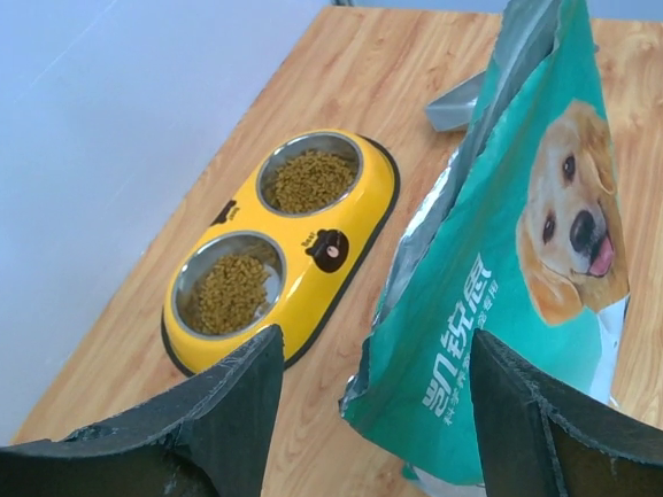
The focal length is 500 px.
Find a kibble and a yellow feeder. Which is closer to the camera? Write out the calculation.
Kibble: pixel (315, 177), depth ≈ 64.0 cm
Yellow feeder: pixel (311, 246), depth ≈ 55.5 cm
Comparison: 55.5 < 64.0
Answer: yellow feeder
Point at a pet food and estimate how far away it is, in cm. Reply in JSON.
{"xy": [511, 263], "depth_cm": 21.3}
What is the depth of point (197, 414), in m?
0.082
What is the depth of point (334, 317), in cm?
55.7
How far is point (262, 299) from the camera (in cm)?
57.8
